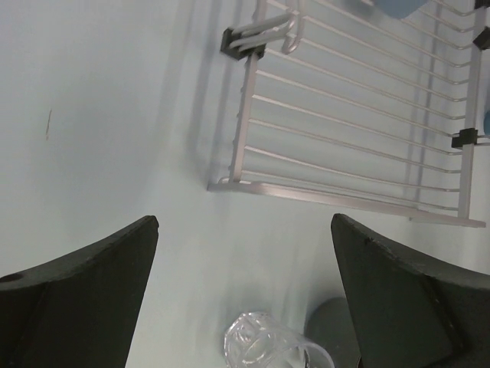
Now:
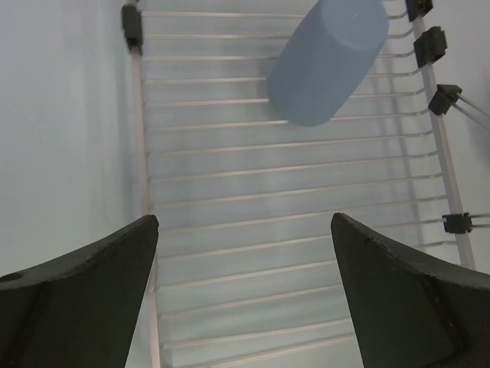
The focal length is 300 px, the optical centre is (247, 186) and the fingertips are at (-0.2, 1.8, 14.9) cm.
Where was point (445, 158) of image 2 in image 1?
[473, 86]
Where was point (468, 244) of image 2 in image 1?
[471, 154]
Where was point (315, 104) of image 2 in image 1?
out of view
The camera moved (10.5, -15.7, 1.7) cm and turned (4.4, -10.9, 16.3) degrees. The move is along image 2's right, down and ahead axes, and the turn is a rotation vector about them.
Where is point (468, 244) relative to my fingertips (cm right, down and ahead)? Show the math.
In image 1: (471, 154)
Lens distortion: small
Corrected for the turn = (471, 154) rotated by (-4.4, 10.9, -16.3) degrees = (551, 93)
Disparity in y = 93 − 244 = -151 px
Pixels from centre = 93 − 186 = -93 px
Depth = (focal length × move down − pixels from centre × move ahead) / disparity = (300 × (-15.7) − (-93) × 1.7) / (-151) = (-4710 − (-158.1)) / (-151) = -4551.9 / (-151) = 30.1 cm
Right of the camera ≈ 22.5 cm
Down from the camera ≈ 6.0 cm
From the fingertips = (right, down, depth) − fingertips = (22.5, 6.0, 30.1) − (-0.2, 1.8, 14.9) = (22.7, 4.2, 15.2) cm
Between the fingers? no
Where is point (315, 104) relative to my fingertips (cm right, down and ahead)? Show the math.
In image 1: out of view, so can't triangulate
Estimated depth ≈ 26.2 cm
Right of the camera = (x − centre x) × depth / focal length = (315 − 247) × 26.2 / 300 = 5.9 cm
Down from the camera = (y − centre y) × depth / focal length = (104 − 186) × 26.2 / 300 = -7.2 cm
From the fingertips = (right, down, depth) − fingertips = (5.9, -7.2, 26.2) − (-0.2, 1.8, 14.9) = (6.1, -9.0, 11.3) cm
Between the fingers? no
